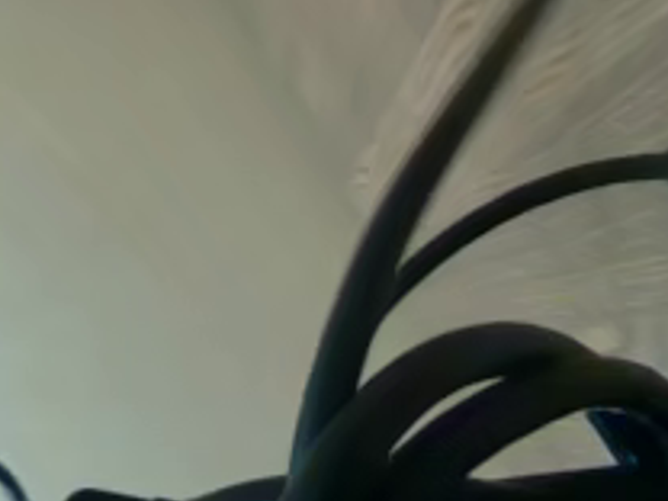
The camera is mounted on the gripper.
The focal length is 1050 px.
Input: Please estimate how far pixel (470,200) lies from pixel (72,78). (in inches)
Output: Just about 20 in.
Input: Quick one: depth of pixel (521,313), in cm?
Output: It's roughly 59 cm from the lens.
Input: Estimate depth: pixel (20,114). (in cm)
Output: I'd estimate 95 cm.
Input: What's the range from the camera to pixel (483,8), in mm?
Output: About 420 mm.
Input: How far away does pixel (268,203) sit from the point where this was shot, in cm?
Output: The depth is 95 cm.
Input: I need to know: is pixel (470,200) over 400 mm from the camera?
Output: Yes.
